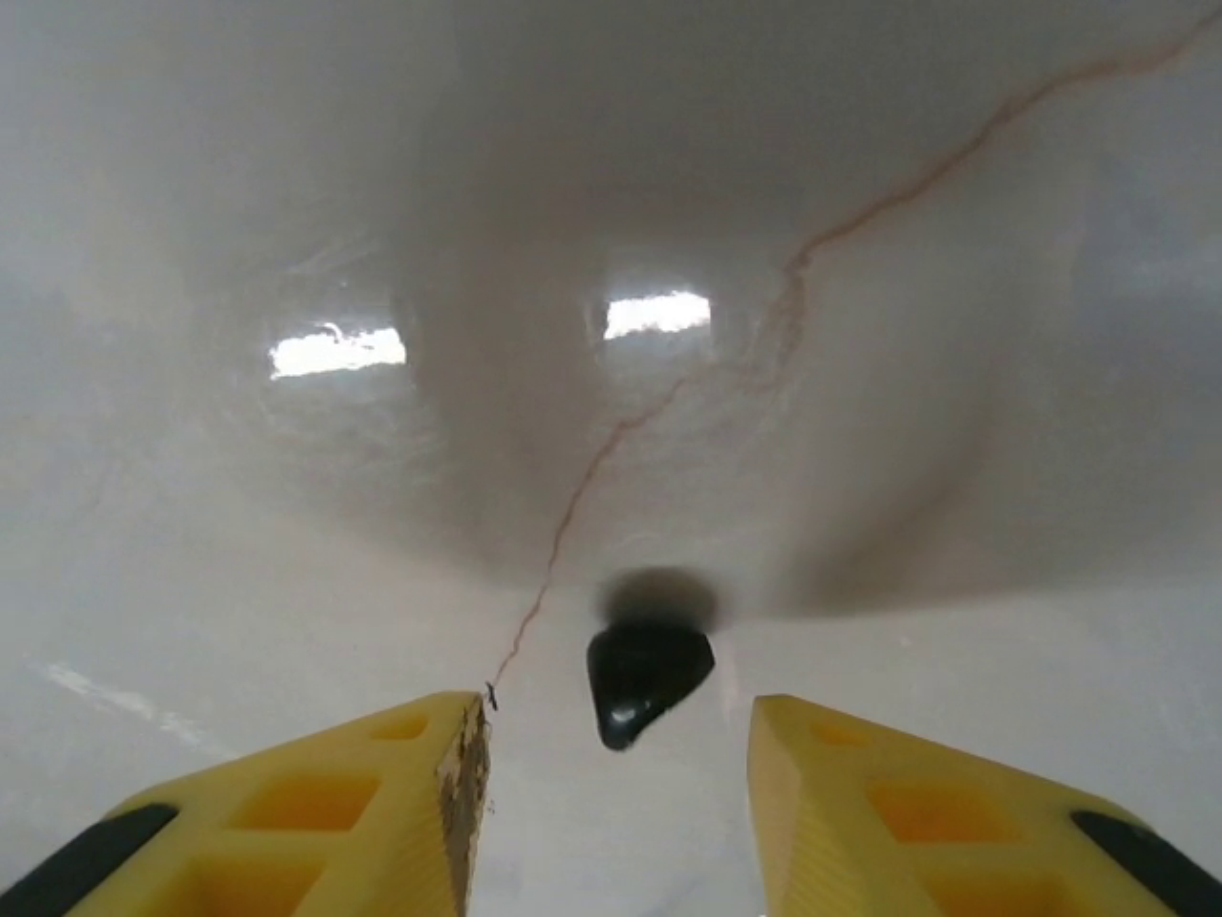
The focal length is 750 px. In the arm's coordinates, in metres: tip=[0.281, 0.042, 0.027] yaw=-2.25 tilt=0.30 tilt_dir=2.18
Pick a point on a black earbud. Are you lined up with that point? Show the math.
Black earbud: pixel (648, 673)
Spot straight below the gripper: (619, 712)
Gap right in the picture ~ 0.004 m
Gap up in the picture ~ 0.005 m
Picture right, in the arm's axes = (cos(yaw), sin(yaw)) = (cos(-2.25), sin(-2.25)) = (-0.628, -0.778)
Picture up, in the arm's axes = (-sin(yaw), cos(yaw)) = (0.778, -0.628)
Move = gap right * picture right + gap up * picture up = 0.004 * (-0.628, -0.778) + 0.005 * (0.778, -0.628) = (0.001, -0.006) m
Goal = tip + move = (0.281, 0.042) + (0.001, -0.006) = (0.282, 0.036) m
Length of the move = sqrt(0.001**2 + (-0.006)**2) = 0.006 m
Lined up (within 0.02 m)? 0.006 < 0.02, so yes
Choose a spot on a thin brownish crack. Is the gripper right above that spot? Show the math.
Thin brownish crack: pixel (795, 306)
Spot straight below the gripper: (619, 712)
Gap right in the picture ~ 0.015 m
Gap up in the picture ~ 0.053 m
Picture right, in the arm's axes = (cos(yaw), sin(yaw)) = (cos(-2.25), sin(-2.25)) = (-0.628, -0.778)
Picture up, in the arm's axes = (-sin(yaw), cos(yaw)) = (0.778, -0.628)
Move = gap right * picture right + gap up * picture up = 0.015 * (-0.628, -0.778) + 0.053 * (0.778, -0.628) = (0.032, -0.045) m
Goal = tip + move = (0.281, 0.042) + (0.032, -0.045) = (0.313, -0.003) m
Length of the move = sqrt(0.032**2 + (-0.045)**2) = 0.055 m
Lined up (within 0.02 m)? 0.055 >= 0.02, so no
